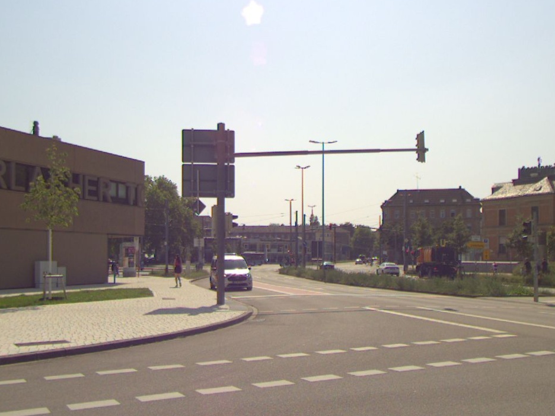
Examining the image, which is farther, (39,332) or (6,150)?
(6,150)

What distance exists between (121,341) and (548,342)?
7.29 m

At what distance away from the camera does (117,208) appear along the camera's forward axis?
35.3 m

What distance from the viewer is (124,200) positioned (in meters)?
36.0

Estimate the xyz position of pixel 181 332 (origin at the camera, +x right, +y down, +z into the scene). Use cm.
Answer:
(-192, 240, 1147)

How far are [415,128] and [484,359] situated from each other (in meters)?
16.3

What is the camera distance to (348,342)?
9748 millimetres

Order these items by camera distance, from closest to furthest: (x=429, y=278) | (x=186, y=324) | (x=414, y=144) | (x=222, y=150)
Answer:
(x=186, y=324) < (x=222, y=150) < (x=414, y=144) < (x=429, y=278)

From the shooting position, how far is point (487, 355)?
853 centimetres

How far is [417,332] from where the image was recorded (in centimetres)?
1112

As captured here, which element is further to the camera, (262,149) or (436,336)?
(262,149)

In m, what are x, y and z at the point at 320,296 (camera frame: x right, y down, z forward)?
(1.54, 3.07, 21.12)

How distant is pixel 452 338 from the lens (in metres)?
10.5

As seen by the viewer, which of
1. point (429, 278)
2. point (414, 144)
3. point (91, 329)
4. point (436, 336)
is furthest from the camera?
point (429, 278)

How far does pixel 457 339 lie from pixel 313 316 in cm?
466

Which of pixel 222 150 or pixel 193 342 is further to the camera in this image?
pixel 222 150

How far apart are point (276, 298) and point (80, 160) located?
17615 millimetres

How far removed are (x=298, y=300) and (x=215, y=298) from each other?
2.88 meters

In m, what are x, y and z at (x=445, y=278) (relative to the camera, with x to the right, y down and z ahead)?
(8.13, 3.33, 28.64)

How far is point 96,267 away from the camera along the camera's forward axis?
3345cm

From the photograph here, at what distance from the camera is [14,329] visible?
11612 millimetres

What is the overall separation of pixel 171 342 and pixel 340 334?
3.14m

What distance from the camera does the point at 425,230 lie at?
231 feet
